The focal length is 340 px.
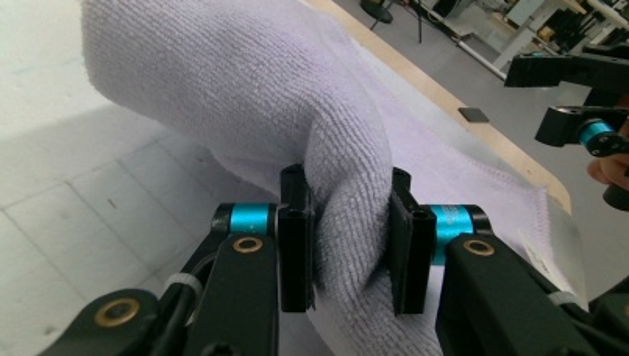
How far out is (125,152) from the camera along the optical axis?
0.141 m

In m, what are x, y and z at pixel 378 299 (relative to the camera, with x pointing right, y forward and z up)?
(0.015, 0.081, -0.029)

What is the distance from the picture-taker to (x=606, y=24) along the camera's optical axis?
163.23 inches

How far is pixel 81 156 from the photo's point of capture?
5.16 inches

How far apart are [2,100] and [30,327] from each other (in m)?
0.092

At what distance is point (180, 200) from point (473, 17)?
13.524ft

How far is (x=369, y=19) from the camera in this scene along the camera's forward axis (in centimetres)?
228.5

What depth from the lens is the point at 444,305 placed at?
0.072m

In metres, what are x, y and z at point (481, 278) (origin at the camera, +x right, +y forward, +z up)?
(0.029, 0.060, -0.018)

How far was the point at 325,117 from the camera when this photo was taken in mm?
88

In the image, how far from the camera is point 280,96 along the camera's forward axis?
0.089 m

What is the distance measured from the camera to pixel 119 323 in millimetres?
50

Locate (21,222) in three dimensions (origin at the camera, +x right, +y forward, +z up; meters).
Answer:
(-0.096, 0.108, -0.015)

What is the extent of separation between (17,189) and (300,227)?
0.106 meters

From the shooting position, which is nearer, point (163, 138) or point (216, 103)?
point (216, 103)

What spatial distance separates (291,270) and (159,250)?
0.226 feet

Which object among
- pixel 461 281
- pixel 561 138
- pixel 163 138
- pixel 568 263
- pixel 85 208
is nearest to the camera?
pixel 461 281

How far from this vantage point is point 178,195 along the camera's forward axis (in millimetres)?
139

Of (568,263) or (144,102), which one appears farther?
(568,263)

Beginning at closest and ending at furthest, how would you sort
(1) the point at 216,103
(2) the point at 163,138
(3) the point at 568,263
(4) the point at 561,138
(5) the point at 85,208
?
(1) the point at 216,103 → (5) the point at 85,208 → (2) the point at 163,138 → (4) the point at 561,138 → (3) the point at 568,263

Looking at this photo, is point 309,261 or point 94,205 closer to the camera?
point 309,261

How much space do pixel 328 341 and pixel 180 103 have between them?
0.074 metres

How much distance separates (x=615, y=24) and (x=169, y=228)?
5.642 metres
